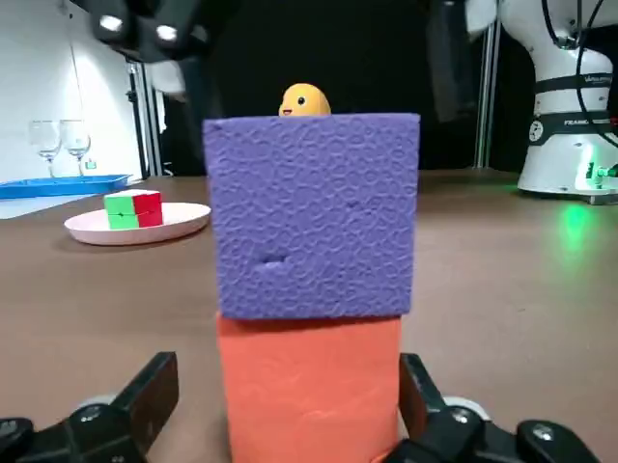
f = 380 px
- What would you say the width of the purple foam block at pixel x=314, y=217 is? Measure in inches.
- 2.3 inches.
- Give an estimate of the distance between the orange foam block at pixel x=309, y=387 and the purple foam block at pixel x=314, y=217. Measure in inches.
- 2.3 inches.
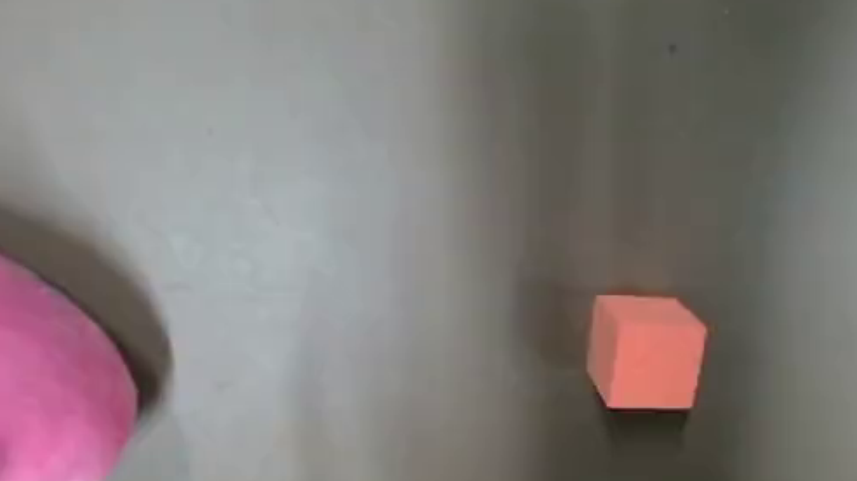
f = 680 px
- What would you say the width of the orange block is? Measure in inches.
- 3.2 inches.
